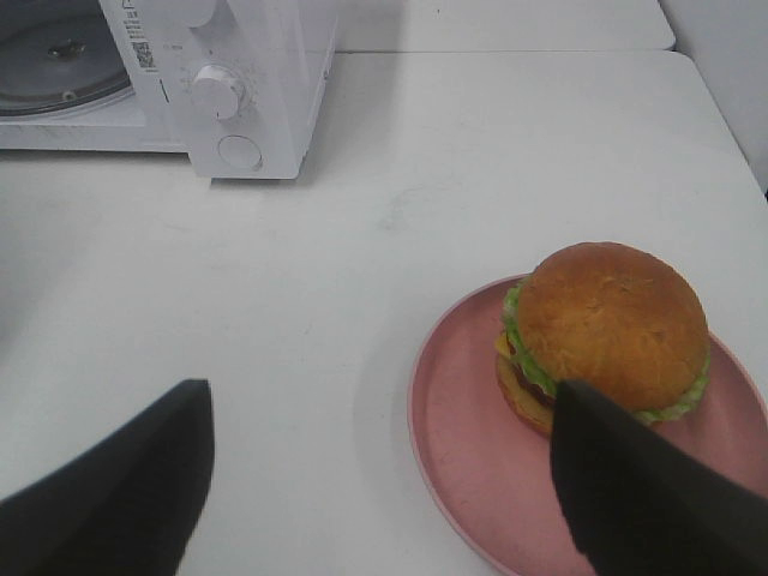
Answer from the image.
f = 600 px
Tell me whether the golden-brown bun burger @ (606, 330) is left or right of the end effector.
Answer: I'd say right.
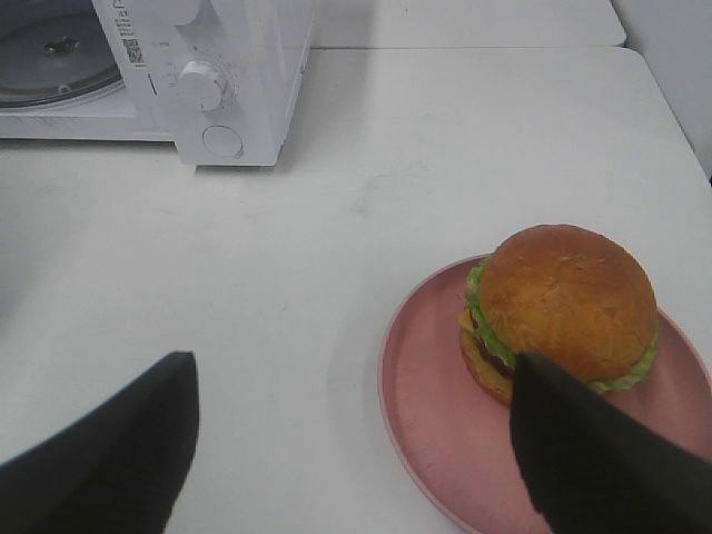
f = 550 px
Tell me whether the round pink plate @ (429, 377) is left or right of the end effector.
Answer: I'd say right.
